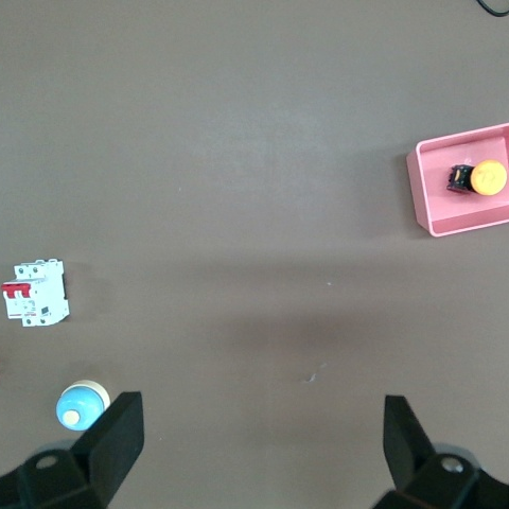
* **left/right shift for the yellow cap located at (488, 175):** 22.6 centimetres right.
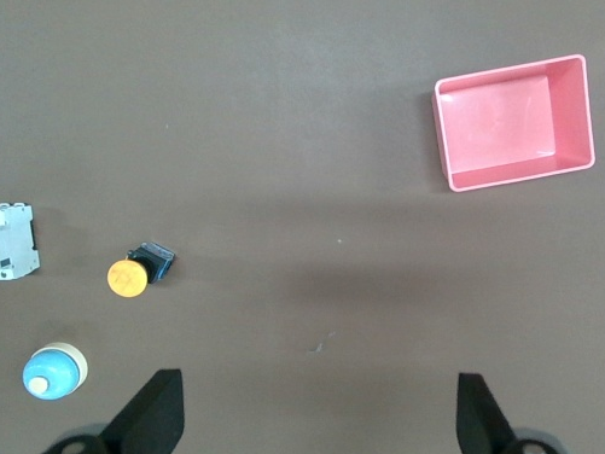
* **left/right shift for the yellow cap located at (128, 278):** 21.3 centimetres left.
